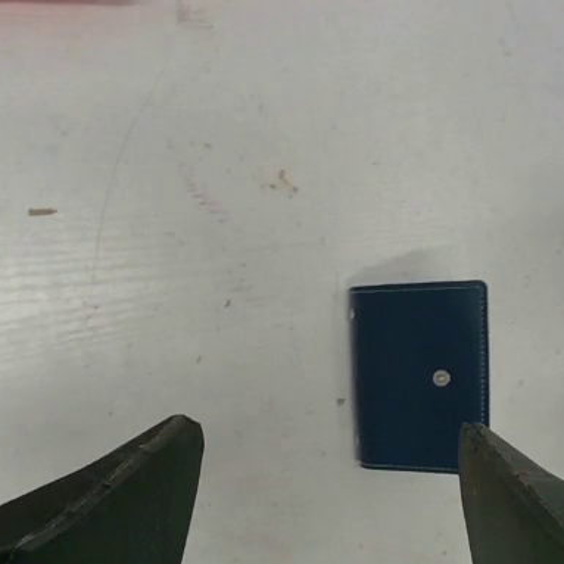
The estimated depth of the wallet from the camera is 356 millimeters.
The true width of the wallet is 75 millimeters.
